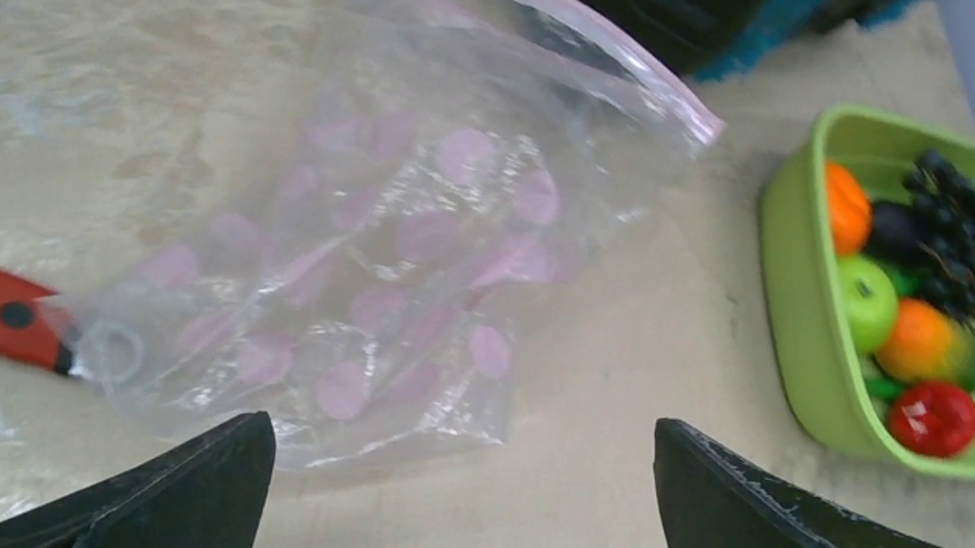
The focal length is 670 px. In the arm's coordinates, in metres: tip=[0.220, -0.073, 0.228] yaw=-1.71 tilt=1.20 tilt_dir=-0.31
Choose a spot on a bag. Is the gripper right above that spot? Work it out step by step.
Bag: at (291, 325)
Spot straight below the gripper: (303, 491)
Error right in the image: about -0.024 m
Error up in the image: about 0.062 m
Image right, in the arm's axes = (cos(yaw), sin(yaw)) = (cos(-1.71), sin(-1.71)) = (-0.139, -0.990)
Image up, in the arm's axes = (-sin(yaw), cos(yaw)) = (0.990, -0.139)
Move = error right * image right + error up * image up = -0.024 * (-0.139, -0.990) + 0.062 * (0.990, -0.139) = (0.065, 0.015) m
Goal = tip + move = (0.220, -0.073) + (0.065, 0.015) = (0.285, -0.058) m
Distance to move = sqrt(0.065^2 + 0.015^2) = 0.067 m
Lined up (within 0.02 m)? 0.067 >= 0.02, so no
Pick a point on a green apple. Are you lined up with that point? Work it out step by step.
Green apple: at (865, 282)
Spot straight below the gripper: (303, 491)
Error right in the image: about 0.358 m
Error up in the image: about 0.149 m
Image right, in the arm's axes = (cos(yaw), sin(yaw)) = (cos(-1.71), sin(-1.71)) = (-0.139, -0.990)
Image up, in the arm's axes = (-sin(yaw), cos(yaw)) = (0.990, -0.139)
Move = error right * image right + error up * image up = 0.358 * (-0.139, -0.990) + 0.149 * (0.990, -0.139) = (0.098, -0.375) m
Goal = tip + move = (0.220, -0.073) + (0.098, -0.375) = (0.318, -0.448) m
Distance to move = sqrt(0.098^2 + (-0.375)^2) = 0.388 m
Lined up (within 0.02 m)? 0.388 >= 0.02, so no
